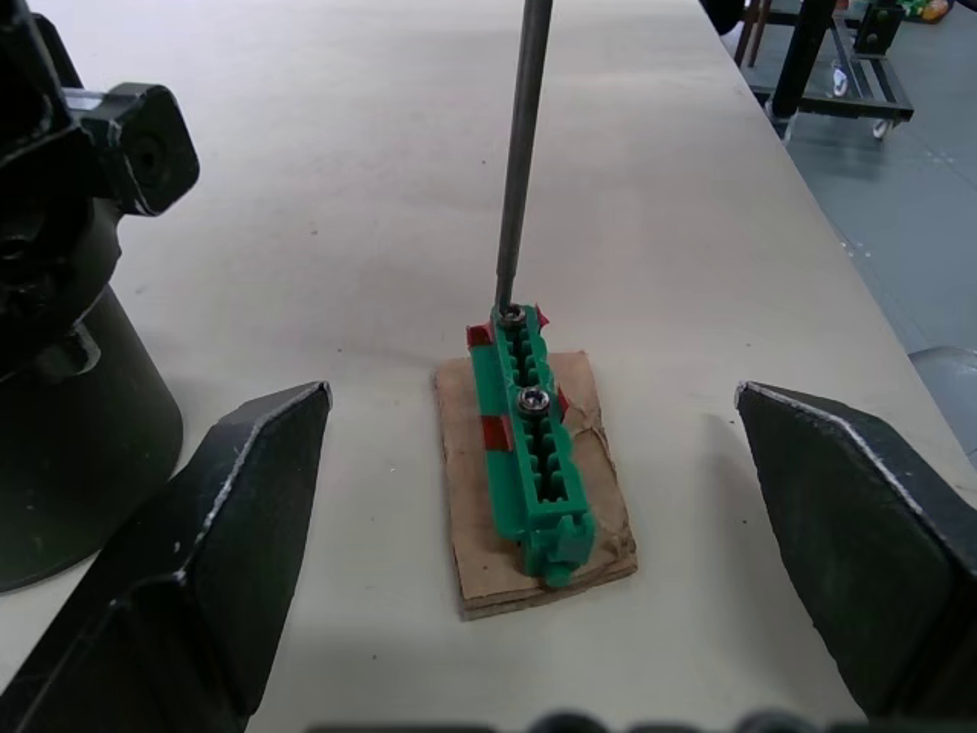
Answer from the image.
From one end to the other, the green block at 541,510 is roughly 4.6 centimeters.
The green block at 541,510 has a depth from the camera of 8.2 centimeters.
